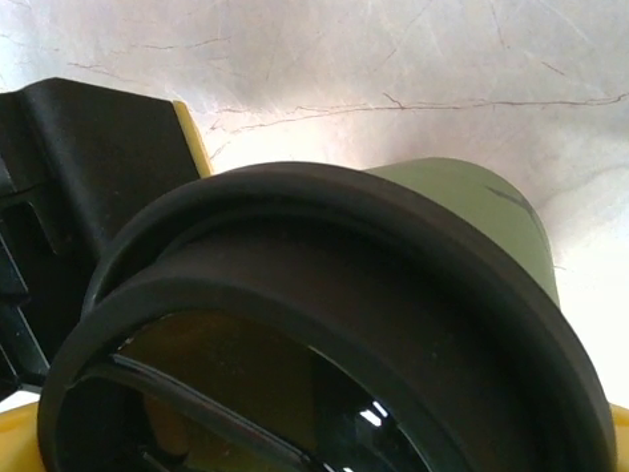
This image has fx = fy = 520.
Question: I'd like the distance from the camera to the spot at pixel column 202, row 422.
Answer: 6.9 cm

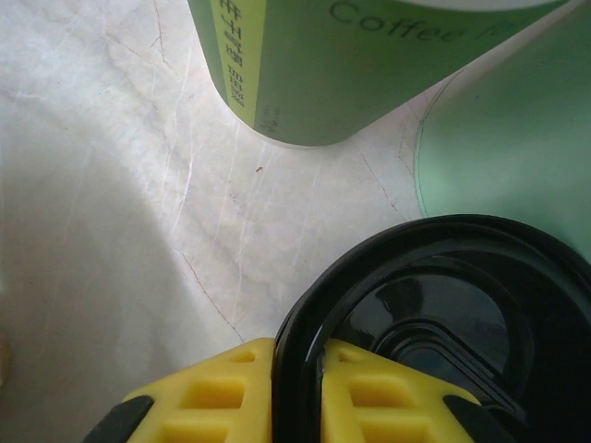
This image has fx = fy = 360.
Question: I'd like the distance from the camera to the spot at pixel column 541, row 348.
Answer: 10.3 cm

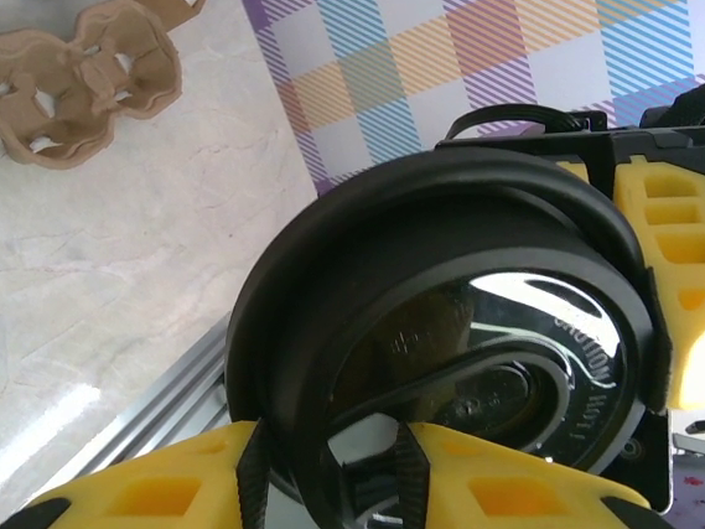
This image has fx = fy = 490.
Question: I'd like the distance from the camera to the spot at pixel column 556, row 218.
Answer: 8.4 cm

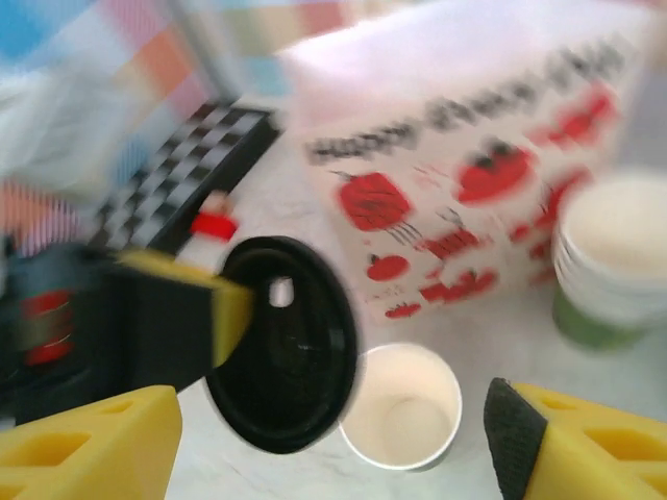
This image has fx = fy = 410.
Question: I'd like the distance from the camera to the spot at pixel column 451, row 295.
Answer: 40.2 cm

